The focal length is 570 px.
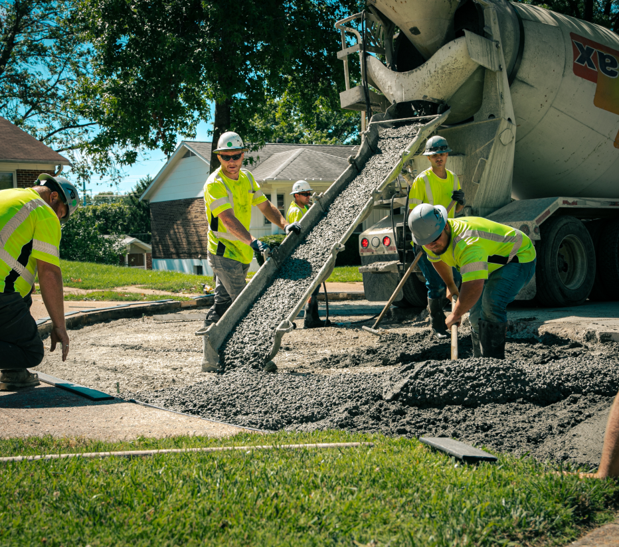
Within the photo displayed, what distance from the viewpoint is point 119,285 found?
14.2m

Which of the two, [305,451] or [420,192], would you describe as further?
[420,192]

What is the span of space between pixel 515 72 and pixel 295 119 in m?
8.90

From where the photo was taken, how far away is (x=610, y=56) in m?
8.12

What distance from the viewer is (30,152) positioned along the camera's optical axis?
19859mm

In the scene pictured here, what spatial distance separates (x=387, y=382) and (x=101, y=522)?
8.22ft

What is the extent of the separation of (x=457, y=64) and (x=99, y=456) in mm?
5997

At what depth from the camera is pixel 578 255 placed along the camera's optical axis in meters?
8.20

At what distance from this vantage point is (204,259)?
27.1 metres

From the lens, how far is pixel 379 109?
8.23m

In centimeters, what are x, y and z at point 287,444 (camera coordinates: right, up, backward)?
(-12, -96, -322)

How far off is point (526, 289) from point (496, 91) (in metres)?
2.46

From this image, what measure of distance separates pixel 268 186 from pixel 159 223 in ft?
30.3

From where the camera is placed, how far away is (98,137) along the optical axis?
1170 centimetres

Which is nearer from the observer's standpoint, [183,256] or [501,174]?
[501,174]

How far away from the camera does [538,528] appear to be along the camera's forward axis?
2.28 m

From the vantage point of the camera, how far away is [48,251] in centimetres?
429

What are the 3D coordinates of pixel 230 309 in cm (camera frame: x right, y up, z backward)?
(-80, -36, -581)

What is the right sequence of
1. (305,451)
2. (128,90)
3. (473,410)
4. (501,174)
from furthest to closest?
(128,90)
(501,174)
(473,410)
(305,451)

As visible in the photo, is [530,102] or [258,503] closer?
[258,503]

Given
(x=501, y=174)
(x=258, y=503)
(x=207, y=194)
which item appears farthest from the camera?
(x=501, y=174)

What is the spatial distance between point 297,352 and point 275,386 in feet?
6.64

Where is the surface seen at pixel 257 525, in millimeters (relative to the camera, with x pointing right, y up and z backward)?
(-200, -966, -2203)
